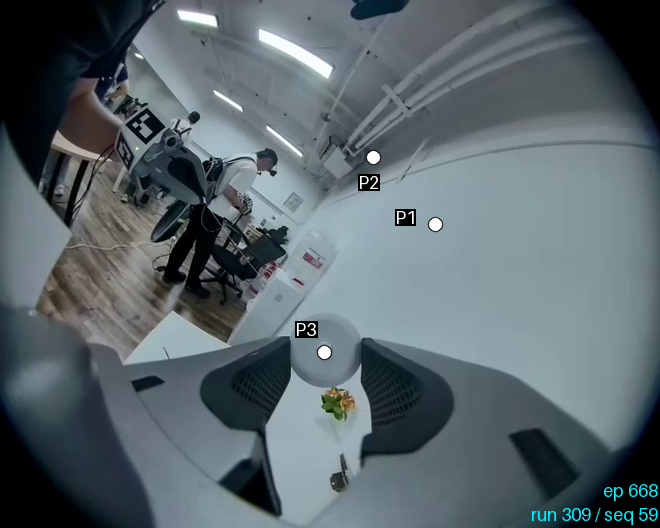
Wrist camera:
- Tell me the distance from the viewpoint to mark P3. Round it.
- about 9 centimeters
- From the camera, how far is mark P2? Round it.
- about 259 centimeters
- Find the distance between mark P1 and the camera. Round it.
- about 60 centimeters
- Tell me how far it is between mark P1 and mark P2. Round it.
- about 274 centimeters
